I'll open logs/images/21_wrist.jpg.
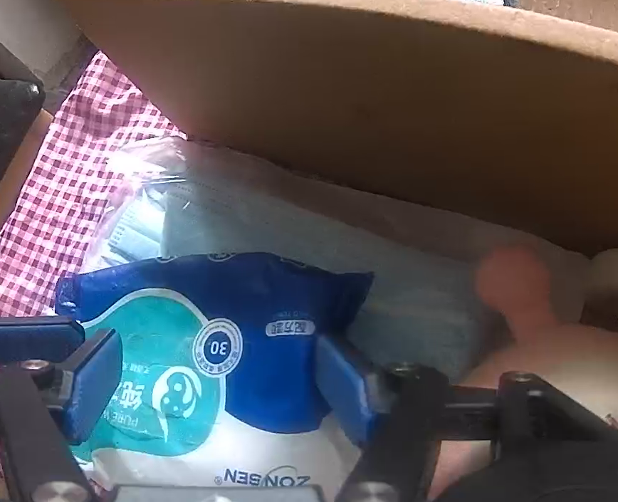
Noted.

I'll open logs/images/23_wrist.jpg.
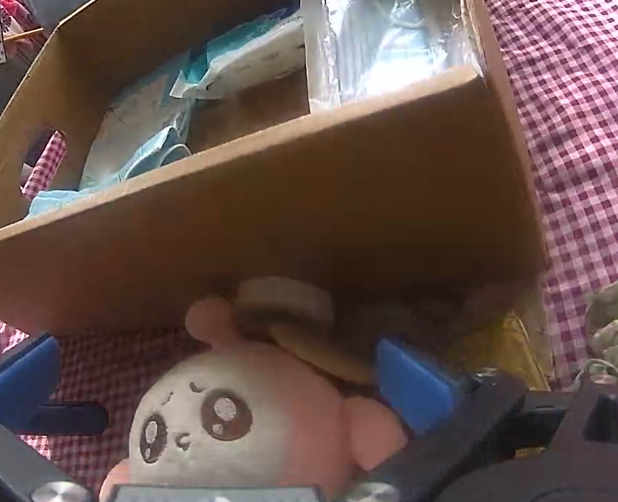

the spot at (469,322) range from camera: 23.9 cm
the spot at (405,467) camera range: 7.4 cm
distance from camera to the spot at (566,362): 21.6 cm
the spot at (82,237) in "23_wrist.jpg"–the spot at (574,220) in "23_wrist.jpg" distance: 24.4 cm
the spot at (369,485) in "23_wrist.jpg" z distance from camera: 6.9 cm
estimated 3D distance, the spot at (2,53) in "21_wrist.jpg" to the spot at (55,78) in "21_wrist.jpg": 16.2 cm
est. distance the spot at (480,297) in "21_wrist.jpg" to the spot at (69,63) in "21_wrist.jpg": 128.2 cm
